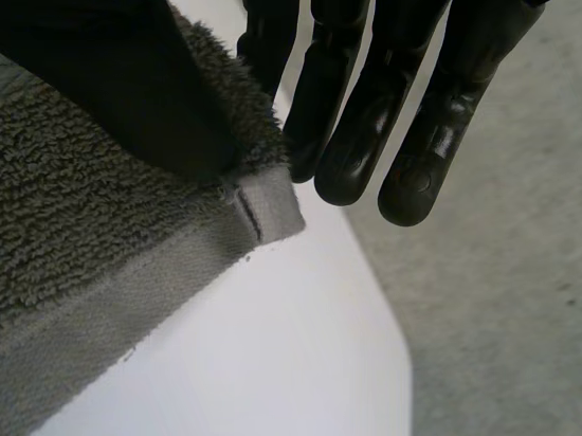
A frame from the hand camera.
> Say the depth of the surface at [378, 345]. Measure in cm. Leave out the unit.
46.9
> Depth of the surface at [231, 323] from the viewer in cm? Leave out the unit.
22.6
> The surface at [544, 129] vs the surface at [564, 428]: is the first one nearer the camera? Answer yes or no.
Yes.
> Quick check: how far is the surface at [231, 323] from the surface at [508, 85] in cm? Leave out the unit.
42.7
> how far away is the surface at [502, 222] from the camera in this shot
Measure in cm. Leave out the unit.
51.7
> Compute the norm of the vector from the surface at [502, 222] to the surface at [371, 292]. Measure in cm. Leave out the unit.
18.0
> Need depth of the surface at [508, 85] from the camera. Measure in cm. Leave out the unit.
47.4
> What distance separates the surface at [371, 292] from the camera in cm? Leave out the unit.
53.5
